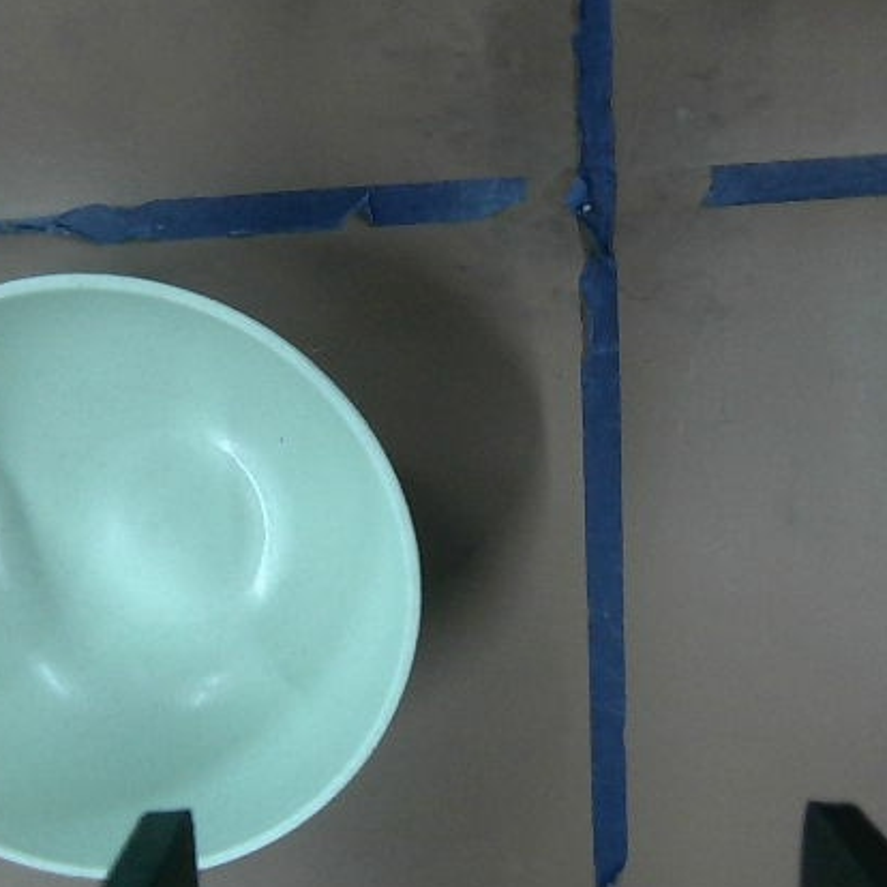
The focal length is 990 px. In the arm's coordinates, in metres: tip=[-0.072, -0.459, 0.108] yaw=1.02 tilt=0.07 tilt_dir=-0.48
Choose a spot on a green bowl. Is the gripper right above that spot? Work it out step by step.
Green bowl: at (103, 568)
Where the gripper would land: (463, 615)
Gap right in the image: about -0.097 m
Gap up in the image: about 0.016 m
Image right, in the arm's axes = (cos(yaw), sin(yaw)) = (cos(1.02), sin(1.02)) = (0.523, 0.852)
Image up, in the arm's axes = (-sin(yaw), cos(yaw)) = (-0.852, 0.523)
Move = gap right * image right + gap up * image up = -0.097 * (0.523, 0.852) + 0.016 * (-0.852, 0.523) = (-0.064, -0.074) m
Target = tip + move = (-0.072, -0.459) + (-0.064, -0.074) = (-0.136, -0.533) m
Distance to move = sqrt((-0.064)^2 + (-0.074)^2) = 0.098 m
Lined up (within 0.02 m)? 0.098 >= 0.02, so no
